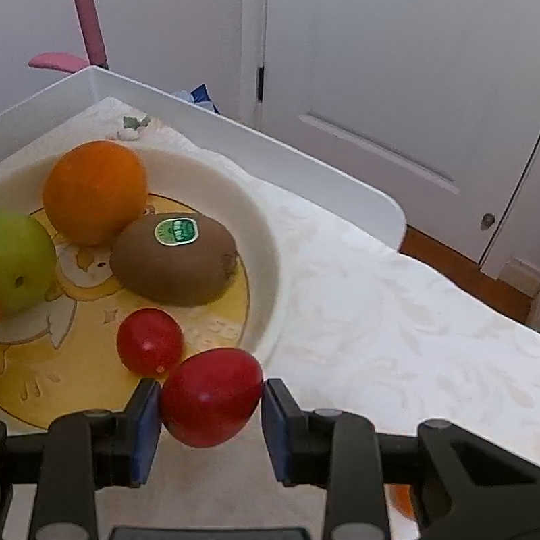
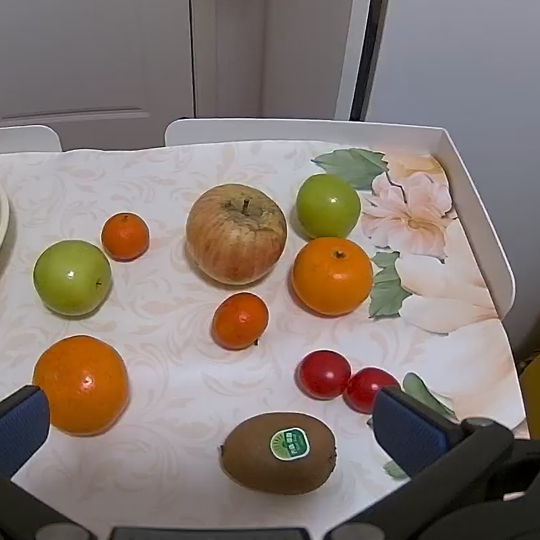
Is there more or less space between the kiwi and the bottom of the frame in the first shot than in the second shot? more
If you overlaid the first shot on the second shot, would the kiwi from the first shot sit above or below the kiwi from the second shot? above
